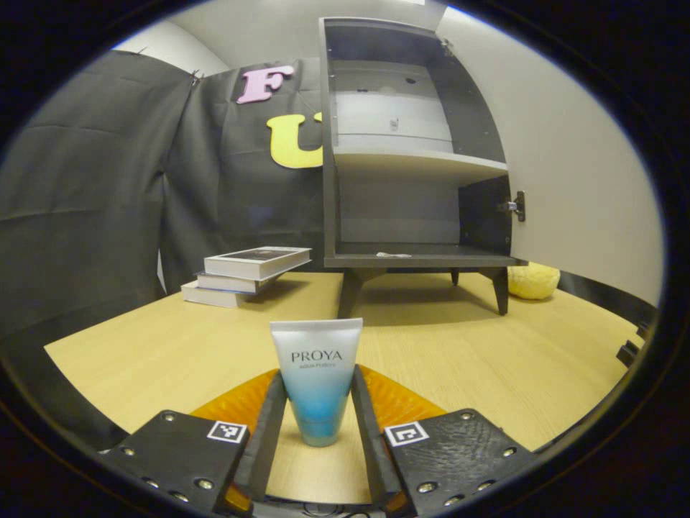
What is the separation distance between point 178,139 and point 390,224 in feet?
3.567

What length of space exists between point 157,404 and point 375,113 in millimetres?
921

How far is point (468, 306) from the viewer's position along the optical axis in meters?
0.495

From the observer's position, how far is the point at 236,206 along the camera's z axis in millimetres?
871

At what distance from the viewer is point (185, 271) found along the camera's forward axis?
0.888m

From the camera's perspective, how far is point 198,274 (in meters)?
0.476

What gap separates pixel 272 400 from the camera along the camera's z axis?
3.79 inches

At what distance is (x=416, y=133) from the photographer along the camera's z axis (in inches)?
23.95

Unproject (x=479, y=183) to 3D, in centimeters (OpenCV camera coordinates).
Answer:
(33.1, -20.7, 46.3)

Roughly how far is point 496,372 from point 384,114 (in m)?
0.803

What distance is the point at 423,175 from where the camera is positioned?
48.0 centimetres

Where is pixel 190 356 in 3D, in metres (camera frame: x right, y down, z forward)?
(-0.236, 0.175, 0.269)

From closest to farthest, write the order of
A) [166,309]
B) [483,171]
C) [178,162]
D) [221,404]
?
[221,404], [483,171], [166,309], [178,162]

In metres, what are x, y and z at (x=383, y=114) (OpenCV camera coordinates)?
(0.141, -0.531, 0.602)

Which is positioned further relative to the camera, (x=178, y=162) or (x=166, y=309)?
(x=178, y=162)

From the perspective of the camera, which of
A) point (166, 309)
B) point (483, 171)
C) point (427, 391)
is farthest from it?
point (166, 309)

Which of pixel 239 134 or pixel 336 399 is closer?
pixel 336 399

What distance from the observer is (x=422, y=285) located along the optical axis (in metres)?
0.688

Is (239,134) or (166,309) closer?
(166,309)

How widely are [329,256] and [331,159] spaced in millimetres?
188

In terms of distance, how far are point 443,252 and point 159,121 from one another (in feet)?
4.307

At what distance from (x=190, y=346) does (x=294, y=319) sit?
220 mm

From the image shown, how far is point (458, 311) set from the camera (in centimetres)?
47.3
